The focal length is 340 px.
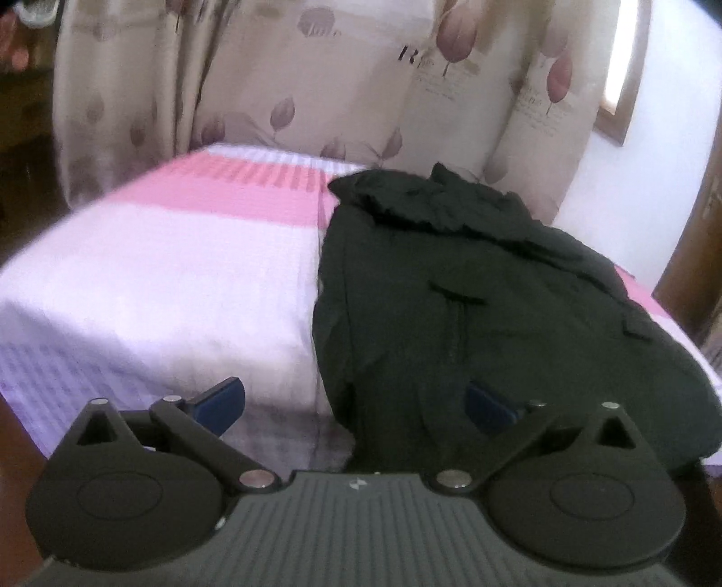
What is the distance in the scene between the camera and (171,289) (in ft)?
0.770

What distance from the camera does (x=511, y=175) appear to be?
0.701 m

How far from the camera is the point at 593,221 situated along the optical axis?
78.4 cm

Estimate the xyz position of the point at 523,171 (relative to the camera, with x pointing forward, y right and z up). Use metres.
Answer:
(0.694, 0.398, 0.314)

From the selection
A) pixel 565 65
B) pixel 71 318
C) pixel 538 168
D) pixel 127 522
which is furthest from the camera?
pixel 538 168

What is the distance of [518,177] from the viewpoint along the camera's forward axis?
2.312 ft

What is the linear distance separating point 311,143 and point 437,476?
764mm

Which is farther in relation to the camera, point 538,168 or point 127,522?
point 538,168

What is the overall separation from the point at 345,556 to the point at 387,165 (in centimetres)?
75.5

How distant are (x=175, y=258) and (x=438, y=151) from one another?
2.042 ft

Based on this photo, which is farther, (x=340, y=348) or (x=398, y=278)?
(x=398, y=278)

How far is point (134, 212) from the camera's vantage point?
31.7 cm

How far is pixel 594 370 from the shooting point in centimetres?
25.5

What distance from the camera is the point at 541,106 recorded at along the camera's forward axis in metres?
0.575

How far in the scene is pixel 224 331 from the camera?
21.6 centimetres

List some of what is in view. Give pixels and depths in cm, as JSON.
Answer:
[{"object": "cream curtain", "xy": [316, 90], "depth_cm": 62.7}, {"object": "black jacket", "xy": [474, 294], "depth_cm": 29.1}, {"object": "bed", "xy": [158, 280], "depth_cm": 23.8}]

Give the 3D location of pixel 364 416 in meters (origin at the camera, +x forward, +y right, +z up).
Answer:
(0.186, 0.004, -0.065)

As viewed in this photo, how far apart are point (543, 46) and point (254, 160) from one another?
0.672 m
